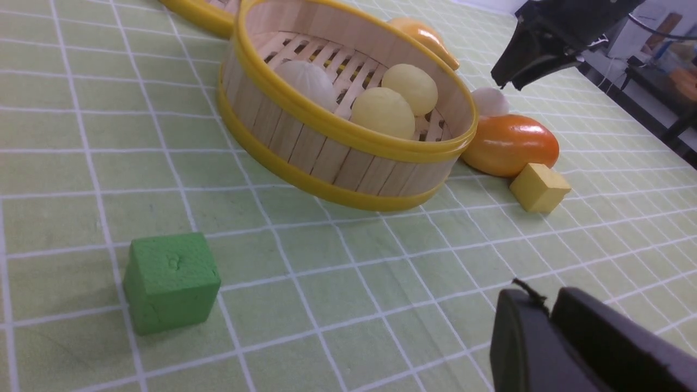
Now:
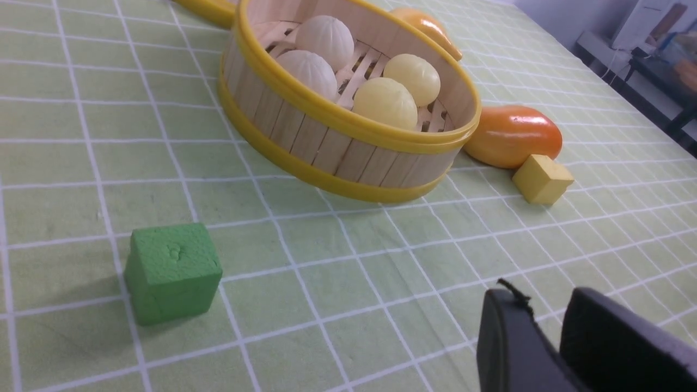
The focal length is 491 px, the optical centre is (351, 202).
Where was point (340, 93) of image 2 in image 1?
[338, 103]
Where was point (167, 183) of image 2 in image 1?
[166, 192]
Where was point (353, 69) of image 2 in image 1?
[351, 79]
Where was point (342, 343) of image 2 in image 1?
[341, 352]
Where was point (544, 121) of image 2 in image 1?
[541, 129]
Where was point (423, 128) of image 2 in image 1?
[421, 137]
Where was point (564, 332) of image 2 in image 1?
on the gripper
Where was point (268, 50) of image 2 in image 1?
[266, 60]
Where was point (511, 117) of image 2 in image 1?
[508, 126]
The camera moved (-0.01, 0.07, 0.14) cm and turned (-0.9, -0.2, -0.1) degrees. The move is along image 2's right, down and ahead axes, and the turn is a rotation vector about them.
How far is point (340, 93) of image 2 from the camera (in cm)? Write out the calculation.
Match in image 1: (338, 103)
Lens distortion: small
Corrected for the turn = (338, 103) rotated by (0.9, 0.2, 0.1) degrees = (340, 95)
Shift in y = 95 - 93 = 2 px, too small to triangulate
Estimated depth ≈ 41.5 cm
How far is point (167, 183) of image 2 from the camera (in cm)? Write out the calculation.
Match in image 1: (166, 192)
Lens distortion: small
Corrected for the turn = (166, 192) rotated by (0.9, 0.2, 0.1) degrees = (168, 184)
Shift in x = 168 - 167 = 1 px, too small to triangulate
Estimated depth ≈ 30.8 cm
